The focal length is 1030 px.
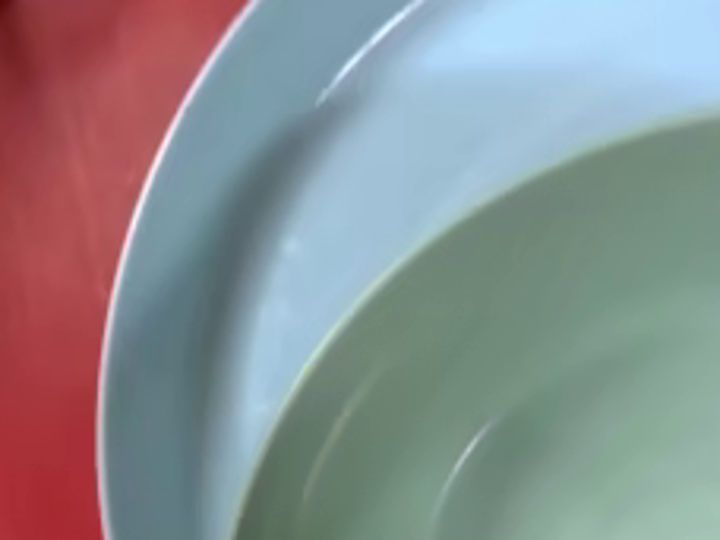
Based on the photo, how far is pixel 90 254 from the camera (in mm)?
172

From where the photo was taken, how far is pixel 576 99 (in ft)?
0.517

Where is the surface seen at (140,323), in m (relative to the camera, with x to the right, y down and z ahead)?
(-0.032, 0.008, 0.148)

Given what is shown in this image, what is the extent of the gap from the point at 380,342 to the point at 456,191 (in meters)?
0.044

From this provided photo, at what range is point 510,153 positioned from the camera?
6.20 inches

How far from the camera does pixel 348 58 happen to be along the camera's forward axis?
159 mm

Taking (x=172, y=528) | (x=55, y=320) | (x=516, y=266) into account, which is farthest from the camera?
(x=55, y=320)

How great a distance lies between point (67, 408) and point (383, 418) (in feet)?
0.212

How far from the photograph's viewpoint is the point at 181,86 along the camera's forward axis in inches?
6.88

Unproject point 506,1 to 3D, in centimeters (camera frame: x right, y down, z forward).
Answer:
(2.2, -4.0, 16.0)

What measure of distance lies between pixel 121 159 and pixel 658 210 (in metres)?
0.091

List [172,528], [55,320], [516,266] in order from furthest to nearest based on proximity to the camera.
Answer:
[55,320] > [172,528] > [516,266]

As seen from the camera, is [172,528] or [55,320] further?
[55,320]

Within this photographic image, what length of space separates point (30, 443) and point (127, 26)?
73mm

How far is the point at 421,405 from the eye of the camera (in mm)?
133

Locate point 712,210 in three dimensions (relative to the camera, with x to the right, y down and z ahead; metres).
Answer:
(0.042, -0.007, 0.127)

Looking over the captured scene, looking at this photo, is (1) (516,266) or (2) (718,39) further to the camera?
(2) (718,39)

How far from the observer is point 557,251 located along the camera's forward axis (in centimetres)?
12.6

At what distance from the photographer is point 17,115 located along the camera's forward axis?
17.9 centimetres

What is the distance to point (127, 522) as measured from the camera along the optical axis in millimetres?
141

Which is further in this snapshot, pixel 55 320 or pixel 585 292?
pixel 55 320

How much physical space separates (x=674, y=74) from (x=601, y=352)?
4.4 centimetres
